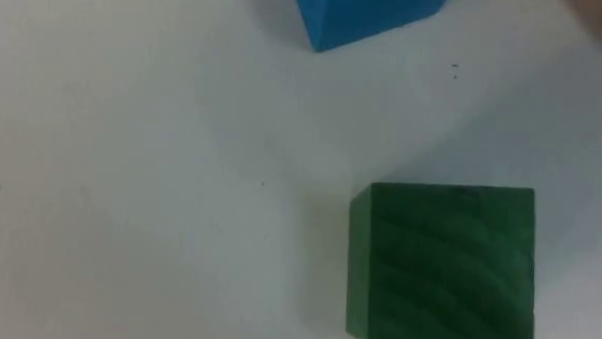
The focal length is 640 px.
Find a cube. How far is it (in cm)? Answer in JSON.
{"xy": [443, 267], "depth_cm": 19.2}
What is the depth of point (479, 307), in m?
0.19
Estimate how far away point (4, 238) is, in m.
0.24
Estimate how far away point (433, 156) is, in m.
0.25
